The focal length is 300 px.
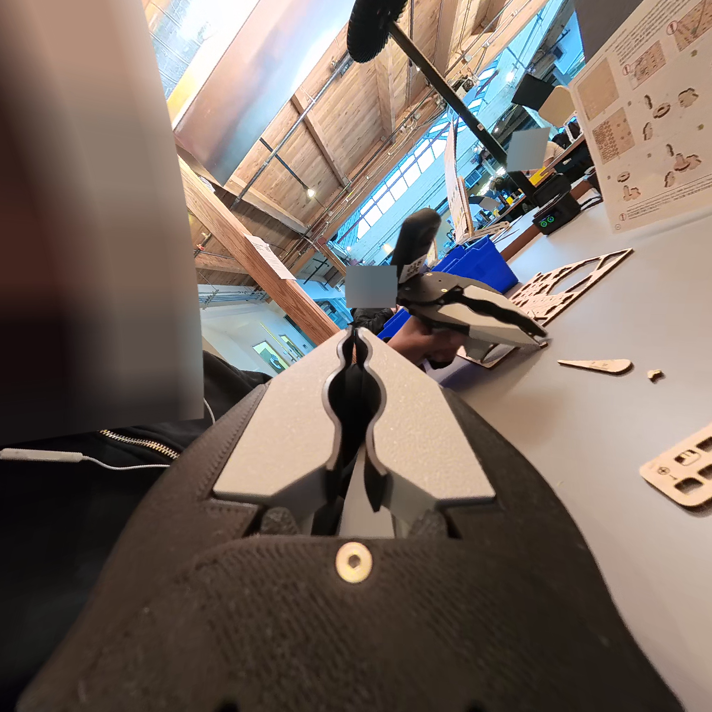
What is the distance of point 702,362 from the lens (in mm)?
152

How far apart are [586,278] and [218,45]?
8.508 ft

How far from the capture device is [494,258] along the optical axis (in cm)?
53.3

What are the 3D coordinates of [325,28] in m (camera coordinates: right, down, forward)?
(-0.219, -2.337, 2.134)

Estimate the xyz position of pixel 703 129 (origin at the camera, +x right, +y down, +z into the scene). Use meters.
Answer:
(0.274, -0.179, 0.236)

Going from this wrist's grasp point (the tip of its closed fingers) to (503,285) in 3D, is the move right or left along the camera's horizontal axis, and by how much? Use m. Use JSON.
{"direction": "right", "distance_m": 0.269}

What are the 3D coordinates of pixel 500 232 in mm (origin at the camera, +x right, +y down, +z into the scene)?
(625, -537, 1296)

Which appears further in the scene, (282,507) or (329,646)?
(282,507)

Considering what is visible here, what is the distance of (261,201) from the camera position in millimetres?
4137

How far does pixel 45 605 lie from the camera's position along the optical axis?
171 mm

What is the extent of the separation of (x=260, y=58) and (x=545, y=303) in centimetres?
277.8

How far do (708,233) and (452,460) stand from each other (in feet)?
1.07

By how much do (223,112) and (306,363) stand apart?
2.87 meters

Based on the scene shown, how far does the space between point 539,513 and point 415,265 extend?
324 mm

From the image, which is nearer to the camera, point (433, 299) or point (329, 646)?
point (329, 646)

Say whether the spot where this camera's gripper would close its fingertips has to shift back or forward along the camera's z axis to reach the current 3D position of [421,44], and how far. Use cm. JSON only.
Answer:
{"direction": "forward", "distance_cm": 444.4}

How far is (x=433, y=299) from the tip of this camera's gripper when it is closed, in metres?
0.21

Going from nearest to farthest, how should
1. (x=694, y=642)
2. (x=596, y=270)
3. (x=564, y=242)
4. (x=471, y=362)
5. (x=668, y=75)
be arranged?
(x=694, y=642) < (x=668, y=75) < (x=596, y=270) < (x=471, y=362) < (x=564, y=242)

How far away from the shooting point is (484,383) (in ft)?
1.04

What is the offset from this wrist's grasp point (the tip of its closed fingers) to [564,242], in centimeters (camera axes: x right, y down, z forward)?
(36.6, -18.5, 37.2)

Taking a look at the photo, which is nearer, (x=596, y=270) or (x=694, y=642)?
(x=694, y=642)

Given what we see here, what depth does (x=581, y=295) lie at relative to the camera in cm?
31.2

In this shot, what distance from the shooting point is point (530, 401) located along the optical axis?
0.23 meters

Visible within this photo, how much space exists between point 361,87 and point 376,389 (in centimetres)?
562.7

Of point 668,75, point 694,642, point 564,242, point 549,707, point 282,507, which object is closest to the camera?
point 549,707

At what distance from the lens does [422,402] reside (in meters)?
0.09

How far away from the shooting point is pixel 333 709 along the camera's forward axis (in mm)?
37
